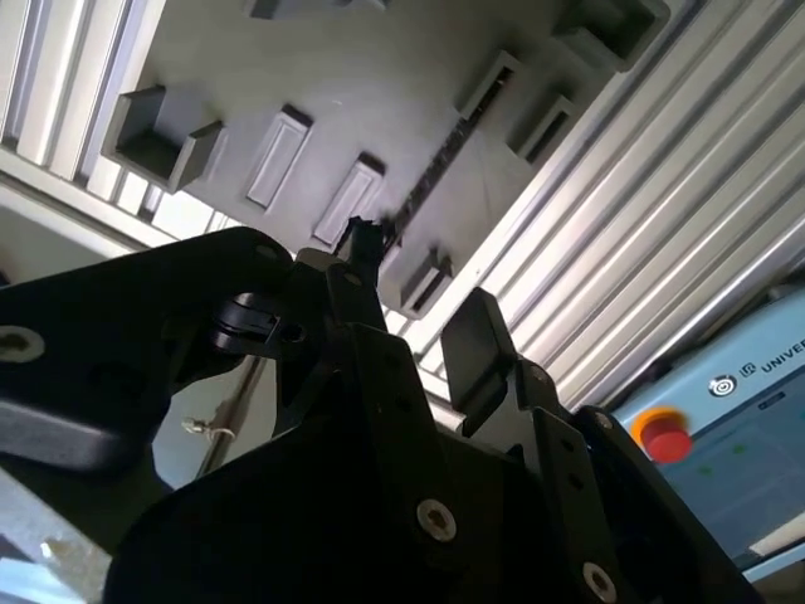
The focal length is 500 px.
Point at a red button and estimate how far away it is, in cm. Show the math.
Position in the image: (667, 441)
Edge pixels: (651, 421), (680, 461)
Size in the image = √((680 - 651)² + (461 - 421)²) = 49 px
Real size ≈ 3.1 cm
Distance = focal length × real size / size in the image = 500 × 3.1 / 49 = 31.6 cm
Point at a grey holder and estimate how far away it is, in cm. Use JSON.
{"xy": [169, 157], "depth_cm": 26.4}
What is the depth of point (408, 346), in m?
0.097
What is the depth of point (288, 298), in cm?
10.7
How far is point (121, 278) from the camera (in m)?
0.081
